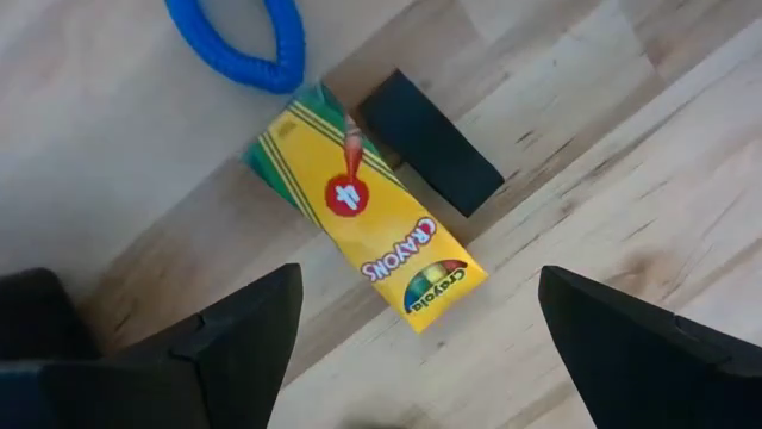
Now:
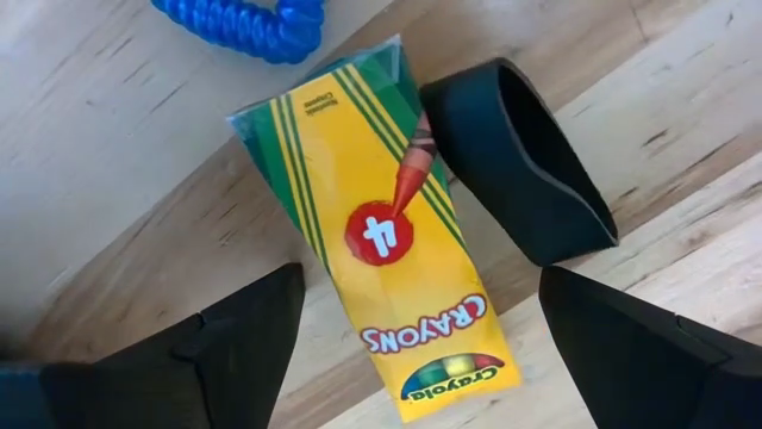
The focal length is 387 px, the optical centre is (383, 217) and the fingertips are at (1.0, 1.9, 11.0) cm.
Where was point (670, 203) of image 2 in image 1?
[544, 181]
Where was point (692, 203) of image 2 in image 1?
[558, 181]
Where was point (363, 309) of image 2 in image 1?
[355, 251]
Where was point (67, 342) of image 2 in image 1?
[120, 297]
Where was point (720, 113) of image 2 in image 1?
[562, 121]
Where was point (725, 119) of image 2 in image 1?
[566, 125]
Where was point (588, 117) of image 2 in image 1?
[479, 123]
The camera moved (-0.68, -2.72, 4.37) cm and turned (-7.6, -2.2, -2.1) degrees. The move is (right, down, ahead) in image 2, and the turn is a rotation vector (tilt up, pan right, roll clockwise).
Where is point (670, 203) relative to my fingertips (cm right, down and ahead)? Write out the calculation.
Same point in image 1: (544, 181)
Lens distortion: small
Without the rotation = (544, 181) rotated by (7.6, 2.2, 2.1) degrees = (568, 134)
Parallax in x = 568 - 670 = -102 px
Pixels from centre = 568 - 383 = 185 px
Depth = (focal length * move right - pixels from centre * move ahead) / parallax = (387 * (-0.68) - 185 * 4.37) / (-102) = (-263.16 - 808.45) / (-102) = -1071.61 / (-102) = 10.5 cm
Right of the camera = (x - centre x) * depth / focal length = (670 - 383) * 10.5 / 387 = 7.8 cm
Down from the camera = (y - centre y) * depth / focal length = (203 - 217) * 10.5 / 387 = -0.4 cm
Offset = (right, down, depth) - fingertips = (7.8, -0.4, 10.5) - (1.0, 1.9, 11.0) = (6.8, -2.3, -0.5) cm
Is that point where the fingertips would close? no
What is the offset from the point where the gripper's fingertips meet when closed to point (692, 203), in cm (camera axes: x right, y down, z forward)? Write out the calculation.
Same point in image 1: (558, 181)
Lens distortion: small
Without the rotation = (558, 181) rotated by (7.6, 2.2, 2.1) degrees = (582, 134)
Parallax in x = 582 - 692 = -110 px
Pixels from centre = 582 - 383 = 199 px
Depth = (focal length * move right - pixels from centre * move ahead) / parallax = (387 * (-0.68) - 199 * 4.37) / (-110) = (-263.16 - 869.63) / (-110) = -1132.79 / (-110) = 10.3 cm
Right of the camera = (x - centre x) * depth / focal length = (692 - 383) * 10.3 / 387 = 8.2 cm
Down from the camera = (y - centre y) * depth / focal length = (203 - 217) * 10.3 / 387 = -0.4 cm
Offset = (right, down, depth) - fingertips = (8.2, -0.4, 10.3) - (1.0, 1.9, 11.0) = (7.2, -2.3, -0.7) cm
Is that point where the fingertips would close? no
